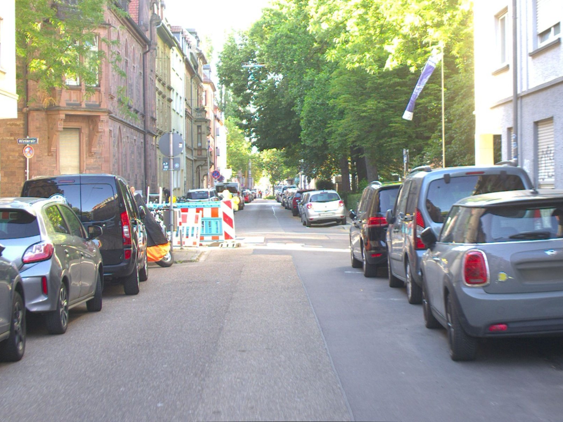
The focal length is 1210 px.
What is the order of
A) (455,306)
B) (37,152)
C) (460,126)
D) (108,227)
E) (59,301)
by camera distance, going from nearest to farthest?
(455,306) < (59,301) < (108,227) < (37,152) < (460,126)

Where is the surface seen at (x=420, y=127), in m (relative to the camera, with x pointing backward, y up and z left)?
(-56.09, 3.86, -6.47)

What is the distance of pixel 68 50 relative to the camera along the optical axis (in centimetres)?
3885

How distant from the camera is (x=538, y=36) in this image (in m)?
24.9

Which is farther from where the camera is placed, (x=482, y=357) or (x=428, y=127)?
(x=428, y=127)

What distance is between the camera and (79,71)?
43.1 meters

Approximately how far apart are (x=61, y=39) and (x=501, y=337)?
31.3 m

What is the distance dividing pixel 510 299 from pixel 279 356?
2195mm

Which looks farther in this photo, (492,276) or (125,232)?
(125,232)

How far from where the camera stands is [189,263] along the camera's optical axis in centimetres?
2477

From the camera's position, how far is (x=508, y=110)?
2850 cm

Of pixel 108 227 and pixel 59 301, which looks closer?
pixel 59 301

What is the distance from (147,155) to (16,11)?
31268mm

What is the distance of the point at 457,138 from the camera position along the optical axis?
164ft

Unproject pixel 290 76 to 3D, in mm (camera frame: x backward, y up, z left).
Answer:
(-77410, 8554, -548)

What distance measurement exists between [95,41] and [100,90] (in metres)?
1.93

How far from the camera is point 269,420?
7822 mm

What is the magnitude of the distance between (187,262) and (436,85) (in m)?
33.8

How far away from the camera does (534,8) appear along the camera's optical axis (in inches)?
1000

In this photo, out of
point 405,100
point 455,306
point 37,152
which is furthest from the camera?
point 405,100

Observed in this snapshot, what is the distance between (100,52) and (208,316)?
27.0 meters

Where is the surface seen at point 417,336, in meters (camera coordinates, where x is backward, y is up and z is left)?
(-12.41, -1.28, -1.40)

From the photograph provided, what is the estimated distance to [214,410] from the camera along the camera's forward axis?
828 centimetres
